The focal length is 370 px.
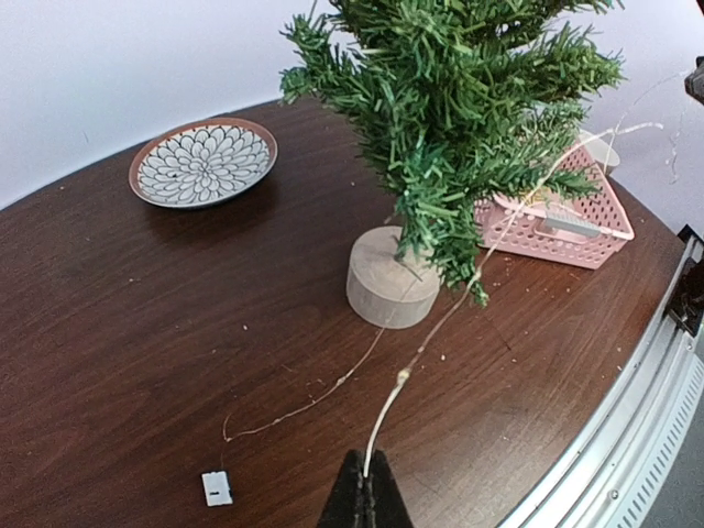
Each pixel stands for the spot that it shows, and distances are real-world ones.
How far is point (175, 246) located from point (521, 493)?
0.45 m

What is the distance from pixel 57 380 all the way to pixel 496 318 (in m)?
0.47

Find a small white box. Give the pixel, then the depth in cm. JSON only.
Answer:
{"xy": [217, 487], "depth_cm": 24.9}

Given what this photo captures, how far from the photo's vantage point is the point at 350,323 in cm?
36.2

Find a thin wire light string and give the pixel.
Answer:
(403, 376)

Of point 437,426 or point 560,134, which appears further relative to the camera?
point 437,426

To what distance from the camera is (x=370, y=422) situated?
0.30 meters

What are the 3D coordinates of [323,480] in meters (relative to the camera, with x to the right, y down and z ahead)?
(-0.030, 0.166, 0.269)

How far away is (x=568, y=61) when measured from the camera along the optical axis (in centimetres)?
13.0

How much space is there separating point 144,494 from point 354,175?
1.495 feet

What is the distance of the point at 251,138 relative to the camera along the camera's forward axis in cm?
50.2

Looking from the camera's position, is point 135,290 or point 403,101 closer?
point 403,101

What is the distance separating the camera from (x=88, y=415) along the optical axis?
0.27 m

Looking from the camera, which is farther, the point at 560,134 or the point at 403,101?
the point at 560,134

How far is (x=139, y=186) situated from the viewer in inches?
16.15

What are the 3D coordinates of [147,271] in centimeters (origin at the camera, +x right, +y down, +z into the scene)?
(-24.1, -0.5, 37.1)

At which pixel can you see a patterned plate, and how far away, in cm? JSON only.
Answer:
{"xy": [202, 163], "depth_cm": 48.1}

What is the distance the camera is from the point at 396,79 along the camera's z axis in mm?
145

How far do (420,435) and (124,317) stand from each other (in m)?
0.32

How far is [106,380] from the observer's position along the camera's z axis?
0.29 meters
